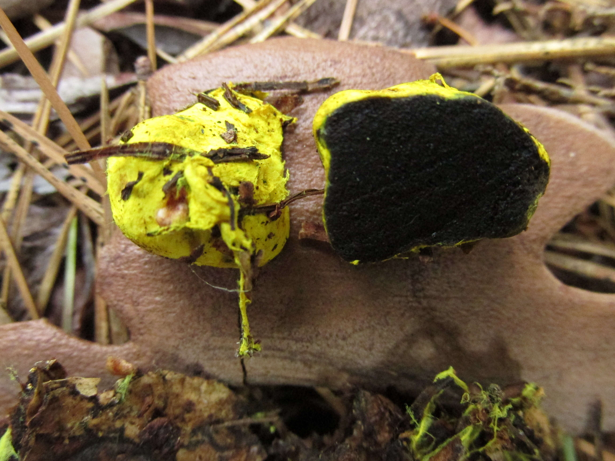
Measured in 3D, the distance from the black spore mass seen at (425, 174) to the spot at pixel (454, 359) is 2.7 centimetres.
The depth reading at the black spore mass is 4.7 centimetres.
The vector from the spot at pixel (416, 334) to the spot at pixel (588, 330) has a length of 2.2 centimetres.
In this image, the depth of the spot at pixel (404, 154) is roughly 4.6 centimetres.
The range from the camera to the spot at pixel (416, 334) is 6.0 centimetres.
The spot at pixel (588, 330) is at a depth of 6.0 centimetres.
